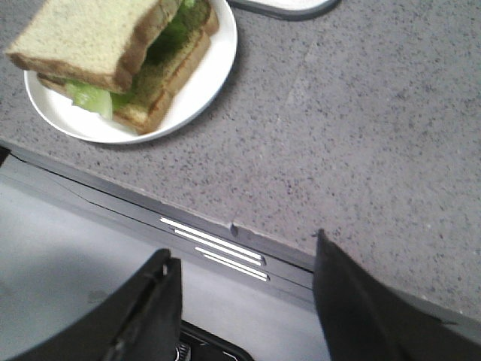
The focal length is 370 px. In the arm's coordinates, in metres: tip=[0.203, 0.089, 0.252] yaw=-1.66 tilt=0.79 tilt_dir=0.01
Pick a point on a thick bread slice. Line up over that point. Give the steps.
Thick bread slice: at (92, 41)
Spot straight below the gripper: (288, 334)
Gap right in the image: about -0.112 m
Gap up in the image: about 0.175 m
Image right, in the arm's axes = (cos(yaw), sin(yaw)) = (cos(-1.66), sin(-1.66)) = (-0.089, -0.996)
Image up, in the arm's axes = (-sin(yaw), cos(yaw)) = (0.996, -0.089)
Move = gap right * image right + gap up * image up = -0.112 * (-0.089, -0.996) + 0.175 * (0.996, -0.089) = (0.184, 0.096) m
Goal = tip + move = (0.203, 0.089) + (0.184, 0.096) = (0.387, 0.185) m
Distance to move = sqrt(0.184^2 + 0.096^2) = 0.208 m
Lined up before the move (within 0.02 m)? 0.208 >= 0.02, so no
